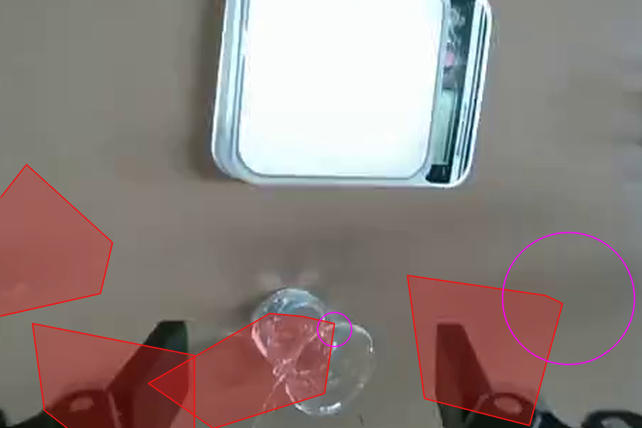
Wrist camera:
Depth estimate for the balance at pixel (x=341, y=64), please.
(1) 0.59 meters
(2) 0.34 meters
(2) 0.34 meters
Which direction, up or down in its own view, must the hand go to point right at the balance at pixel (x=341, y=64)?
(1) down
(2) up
(2) up
